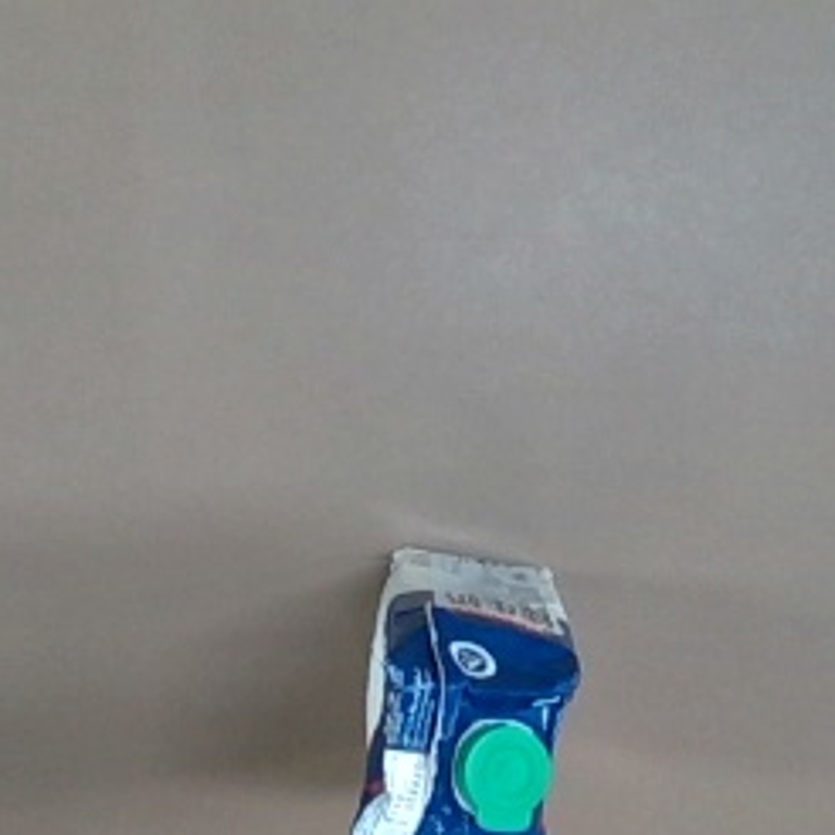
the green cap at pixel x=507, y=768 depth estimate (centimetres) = 43.0
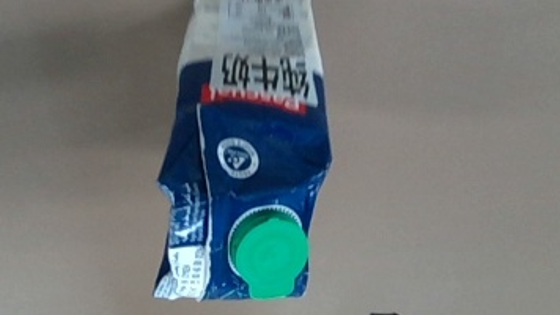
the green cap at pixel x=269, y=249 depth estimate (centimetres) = 23.7
